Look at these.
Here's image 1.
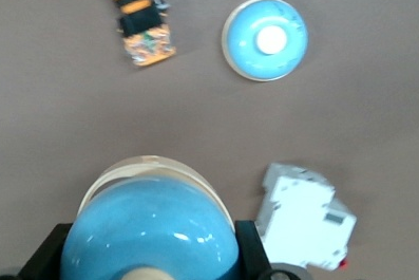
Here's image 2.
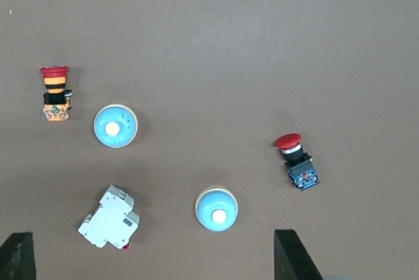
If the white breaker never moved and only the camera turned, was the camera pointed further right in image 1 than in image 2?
No.
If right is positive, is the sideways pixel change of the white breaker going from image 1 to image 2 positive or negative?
Negative.
